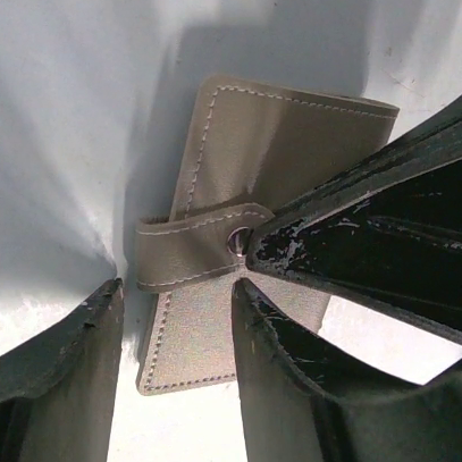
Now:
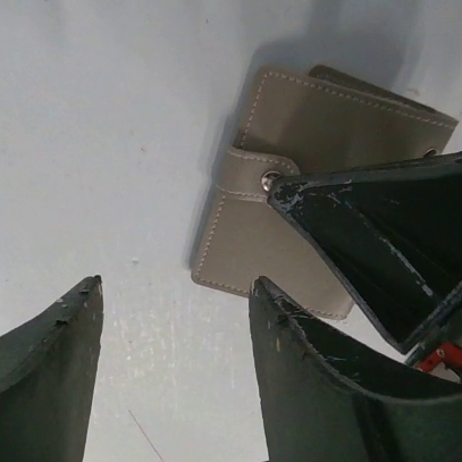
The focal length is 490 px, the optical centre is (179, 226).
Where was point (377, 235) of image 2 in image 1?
moved
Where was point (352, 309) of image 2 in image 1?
hidden
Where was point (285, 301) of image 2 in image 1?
on the gripper
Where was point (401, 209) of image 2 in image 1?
moved
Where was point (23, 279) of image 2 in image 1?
out of view
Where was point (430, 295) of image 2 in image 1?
moved
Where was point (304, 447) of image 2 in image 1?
on the gripper
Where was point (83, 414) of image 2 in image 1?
on the gripper
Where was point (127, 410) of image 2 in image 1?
out of view
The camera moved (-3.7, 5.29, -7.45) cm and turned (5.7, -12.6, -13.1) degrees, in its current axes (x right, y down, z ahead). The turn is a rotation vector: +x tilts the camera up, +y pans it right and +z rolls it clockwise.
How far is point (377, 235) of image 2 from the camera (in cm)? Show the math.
Match in image 1: it moved, so can't triangulate
Estimated depth ≈ 17.7 cm
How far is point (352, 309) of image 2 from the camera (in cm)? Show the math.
Match in image 1: hidden, so can't triangulate
Estimated depth ≈ 27.4 cm
